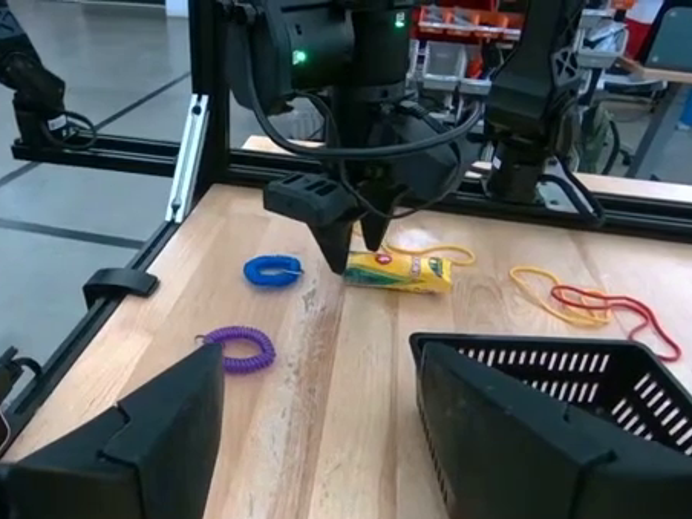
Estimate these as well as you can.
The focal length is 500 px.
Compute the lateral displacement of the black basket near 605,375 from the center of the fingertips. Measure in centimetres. About 20.5 cm to the right, I think.
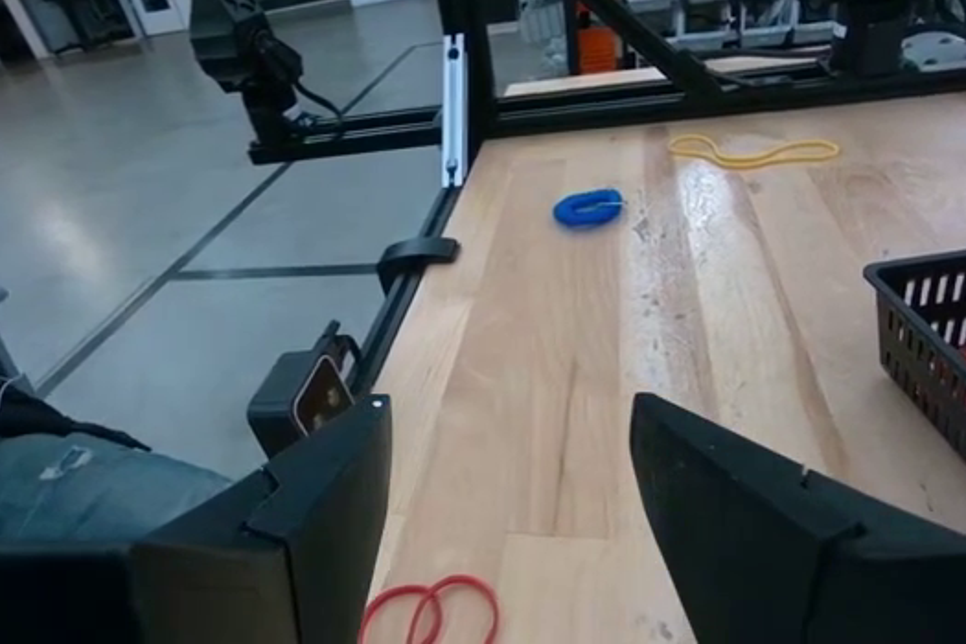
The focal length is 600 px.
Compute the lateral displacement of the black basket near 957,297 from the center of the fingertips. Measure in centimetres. About 21.7 cm to the right, I think.
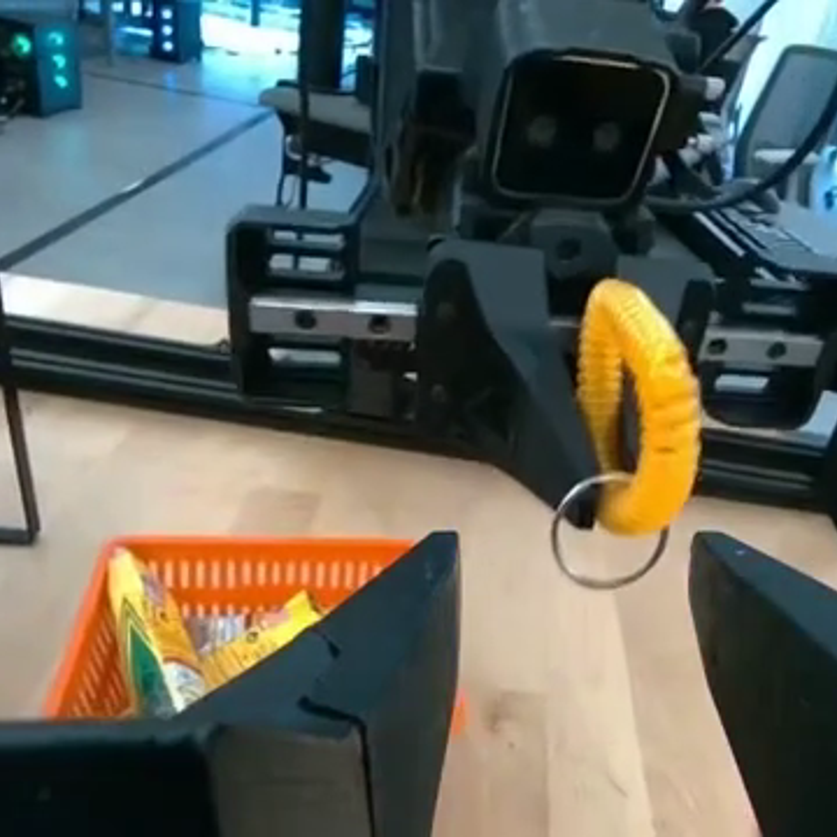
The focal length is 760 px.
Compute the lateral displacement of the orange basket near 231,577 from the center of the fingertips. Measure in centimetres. About 14.2 cm to the left, I think.
